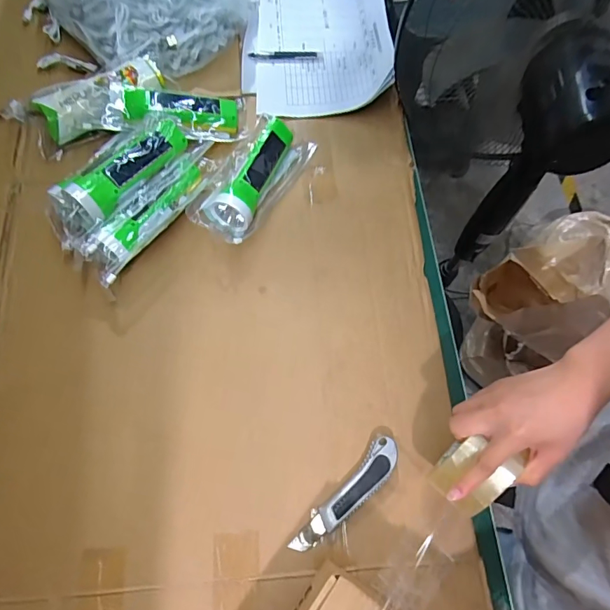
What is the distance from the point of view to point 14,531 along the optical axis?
45.3 cm

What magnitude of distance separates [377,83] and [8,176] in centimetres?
54.6

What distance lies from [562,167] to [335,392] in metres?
0.407

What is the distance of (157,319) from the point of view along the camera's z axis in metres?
0.543

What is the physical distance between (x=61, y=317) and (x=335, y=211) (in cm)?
38.8

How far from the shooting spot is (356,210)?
62.4 cm

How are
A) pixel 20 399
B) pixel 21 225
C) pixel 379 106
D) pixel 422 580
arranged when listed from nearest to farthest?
1. pixel 422 580
2. pixel 20 399
3. pixel 21 225
4. pixel 379 106

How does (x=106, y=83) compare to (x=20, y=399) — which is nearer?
(x=20, y=399)

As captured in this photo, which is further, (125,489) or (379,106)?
(379,106)

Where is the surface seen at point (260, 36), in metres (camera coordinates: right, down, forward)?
(-0.073, -0.430, 0.743)

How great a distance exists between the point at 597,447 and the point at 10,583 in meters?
0.625

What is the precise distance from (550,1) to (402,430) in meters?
0.554

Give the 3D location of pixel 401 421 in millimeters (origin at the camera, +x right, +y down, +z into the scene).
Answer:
(115, 140, 505)

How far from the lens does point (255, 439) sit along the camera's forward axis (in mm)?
501

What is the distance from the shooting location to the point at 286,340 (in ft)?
1.801

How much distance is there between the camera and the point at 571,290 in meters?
1.175

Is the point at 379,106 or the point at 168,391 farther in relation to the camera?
the point at 379,106

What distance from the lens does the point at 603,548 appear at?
0.368 m

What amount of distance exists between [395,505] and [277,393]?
18.7cm

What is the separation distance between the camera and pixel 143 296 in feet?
1.807

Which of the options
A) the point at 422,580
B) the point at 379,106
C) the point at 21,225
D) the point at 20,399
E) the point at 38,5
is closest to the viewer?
the point at 422,580

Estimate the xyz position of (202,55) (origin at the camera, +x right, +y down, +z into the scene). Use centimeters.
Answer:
(-15.9, -38.1, 70.4)

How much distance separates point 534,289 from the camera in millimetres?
1173
